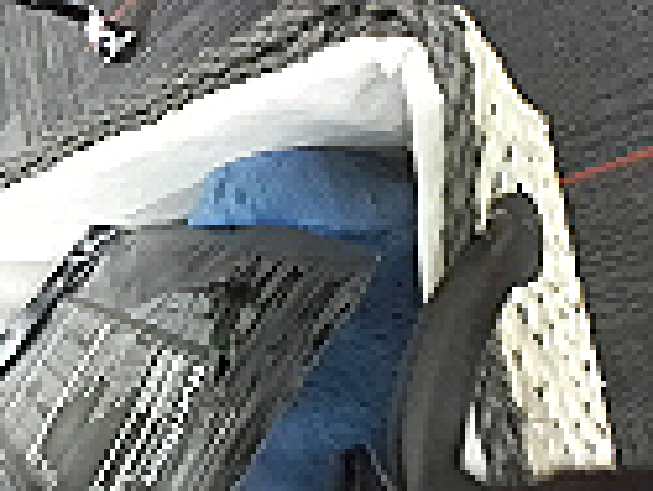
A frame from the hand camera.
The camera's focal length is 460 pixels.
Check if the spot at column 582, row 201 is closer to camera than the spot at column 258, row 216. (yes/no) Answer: No.
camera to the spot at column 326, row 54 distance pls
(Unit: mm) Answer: 137
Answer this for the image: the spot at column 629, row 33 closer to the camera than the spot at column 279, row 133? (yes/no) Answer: No.
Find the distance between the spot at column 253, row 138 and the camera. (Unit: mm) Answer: 196
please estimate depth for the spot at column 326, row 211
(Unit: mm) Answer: 198
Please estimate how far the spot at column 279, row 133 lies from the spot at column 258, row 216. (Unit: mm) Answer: 39
